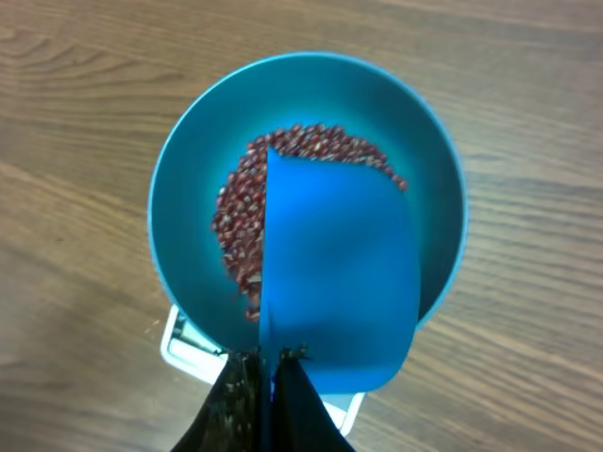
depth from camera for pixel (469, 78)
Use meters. 0.301 m
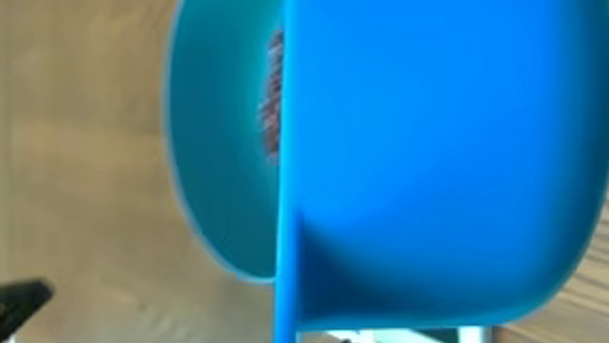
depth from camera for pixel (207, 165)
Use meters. 0.390 m
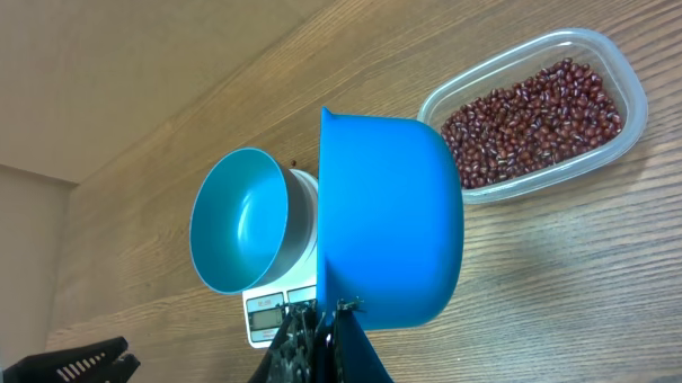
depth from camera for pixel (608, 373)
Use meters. 0.281 m
